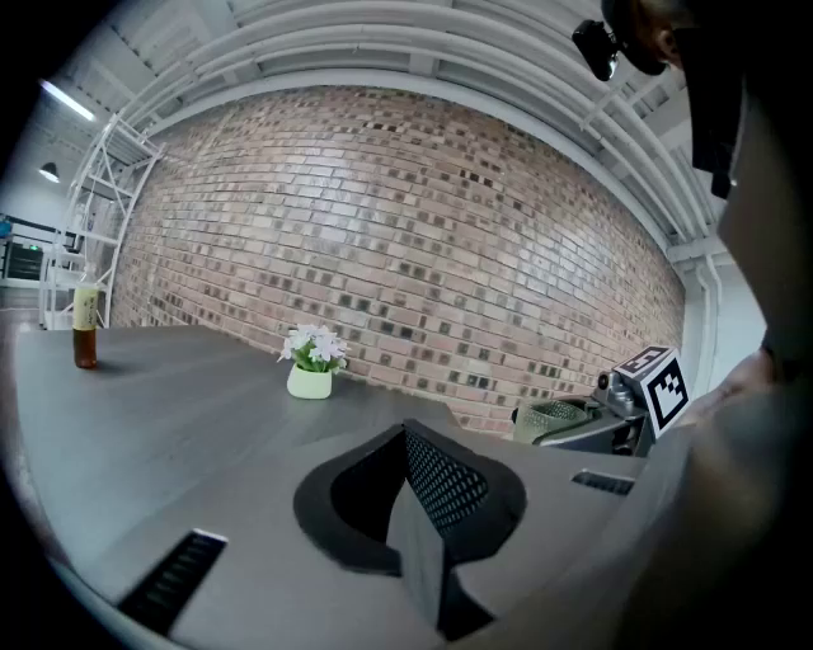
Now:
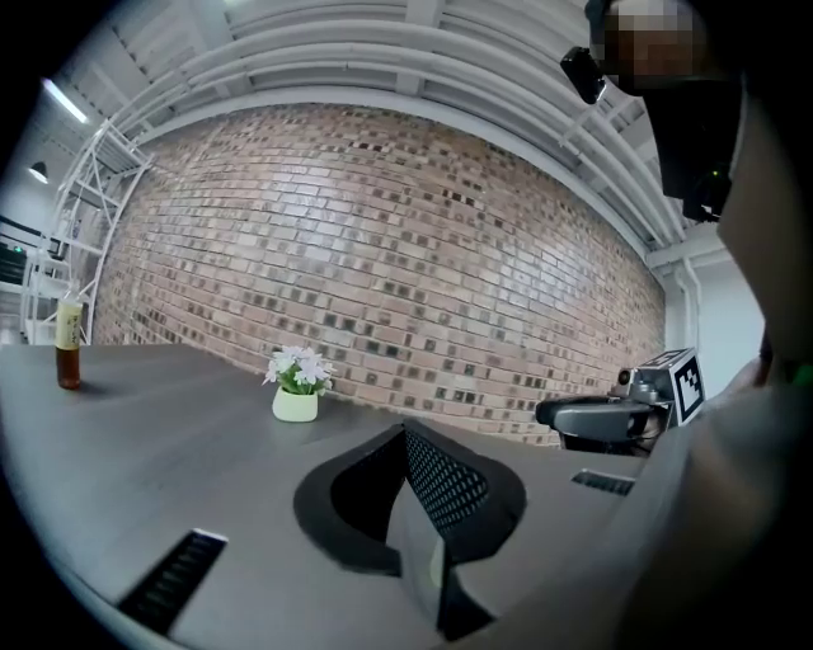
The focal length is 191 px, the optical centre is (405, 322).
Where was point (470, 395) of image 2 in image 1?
[484, 380]
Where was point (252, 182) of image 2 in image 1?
[265, 165]
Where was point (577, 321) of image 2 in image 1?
[595, 311]
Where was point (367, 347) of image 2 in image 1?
[382, 328]
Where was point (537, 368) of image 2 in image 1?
[553, 357]
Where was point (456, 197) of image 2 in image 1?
[474, 177]
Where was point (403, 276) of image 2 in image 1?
[419, 257]
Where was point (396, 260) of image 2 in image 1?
[413, 241]
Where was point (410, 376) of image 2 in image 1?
[424, 358]
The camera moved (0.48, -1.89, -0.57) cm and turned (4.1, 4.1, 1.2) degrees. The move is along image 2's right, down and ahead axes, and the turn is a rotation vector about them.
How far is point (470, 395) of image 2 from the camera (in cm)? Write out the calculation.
Match in image 1: (484, 380)
Lens distortion: small
Corrected for the turn = (484, 380) rotated by (-4.1, -4.1, -1.2) degrees = (471, 392)
Shift in y = 392 - 395 = -3 px, too small to triangulate
Estimated depth ≈ 76.6 cm
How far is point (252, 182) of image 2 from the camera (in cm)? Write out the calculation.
Match in image 1: (265, 165)
Lens distortion: too large to triangulate
Estimated depth ≈ 67.6 cm
